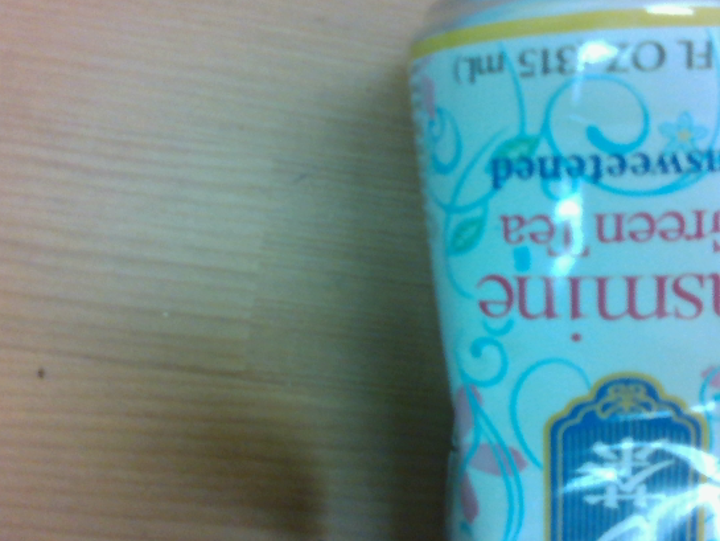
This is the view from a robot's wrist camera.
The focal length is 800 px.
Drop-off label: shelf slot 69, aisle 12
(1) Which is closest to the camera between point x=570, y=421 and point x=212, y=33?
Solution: point x=570, y=421
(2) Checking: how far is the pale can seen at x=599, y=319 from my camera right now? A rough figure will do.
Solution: 106 millimeters
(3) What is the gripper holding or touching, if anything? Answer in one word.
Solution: Nothing
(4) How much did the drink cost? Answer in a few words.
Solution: Can't tell from the photo.
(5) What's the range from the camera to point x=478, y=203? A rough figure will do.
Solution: 108 millimeters
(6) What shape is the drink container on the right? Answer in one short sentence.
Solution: It is roughly cylindrical, with a slightly curved side.
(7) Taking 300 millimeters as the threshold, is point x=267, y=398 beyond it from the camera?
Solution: nope
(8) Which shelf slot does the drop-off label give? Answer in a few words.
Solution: Shelf slot 69
